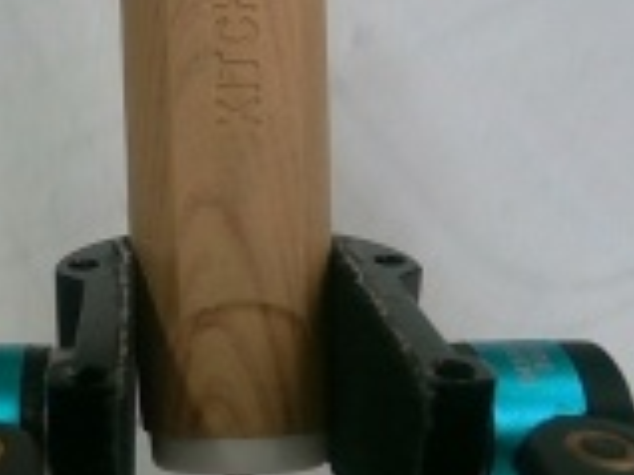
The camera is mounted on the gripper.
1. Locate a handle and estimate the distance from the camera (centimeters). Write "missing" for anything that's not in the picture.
<225, 101>, 9.3 cm
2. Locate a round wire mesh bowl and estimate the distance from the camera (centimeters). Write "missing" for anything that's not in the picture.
missing
